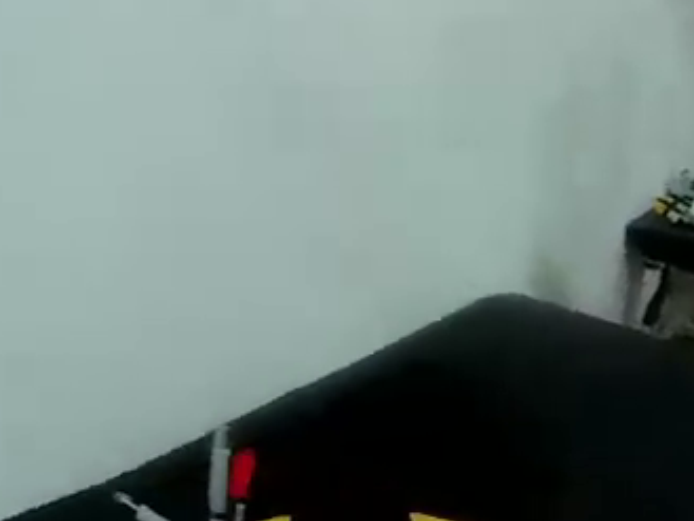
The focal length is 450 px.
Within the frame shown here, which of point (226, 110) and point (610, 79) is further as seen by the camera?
point (610, 79)

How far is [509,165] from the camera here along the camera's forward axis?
0.639 m

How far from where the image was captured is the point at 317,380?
0.489m

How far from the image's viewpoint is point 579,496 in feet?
0.928

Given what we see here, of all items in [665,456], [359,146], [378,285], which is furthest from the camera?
[378,285]

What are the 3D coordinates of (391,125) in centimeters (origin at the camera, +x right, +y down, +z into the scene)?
(4.9, -15.3, 48.7)

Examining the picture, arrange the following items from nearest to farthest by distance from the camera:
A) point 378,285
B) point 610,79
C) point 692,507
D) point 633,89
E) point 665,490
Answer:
point 692,507
point 665,490
point 378,285
point 610,79
point 633,89

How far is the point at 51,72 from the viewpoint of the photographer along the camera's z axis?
0.265m

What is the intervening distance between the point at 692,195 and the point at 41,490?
5.824 ft

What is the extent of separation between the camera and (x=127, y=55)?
301mm

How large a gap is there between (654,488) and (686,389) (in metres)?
0.176

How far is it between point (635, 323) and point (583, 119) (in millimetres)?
749

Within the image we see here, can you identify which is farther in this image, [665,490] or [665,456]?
[665,456]

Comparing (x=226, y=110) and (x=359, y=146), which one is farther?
(x=359, y=146)

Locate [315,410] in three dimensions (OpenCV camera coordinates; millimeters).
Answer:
(-32, 150, 431)

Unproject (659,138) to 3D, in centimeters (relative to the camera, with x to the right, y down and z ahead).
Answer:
(92.1, -40.0, 106.1)

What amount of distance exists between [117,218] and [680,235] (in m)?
1.234

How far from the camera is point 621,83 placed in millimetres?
847

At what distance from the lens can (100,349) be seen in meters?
0.335

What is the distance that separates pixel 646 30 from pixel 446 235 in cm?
98.6

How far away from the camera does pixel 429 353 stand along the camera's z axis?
517mm

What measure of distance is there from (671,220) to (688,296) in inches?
25.20

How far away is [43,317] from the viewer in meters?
0.298
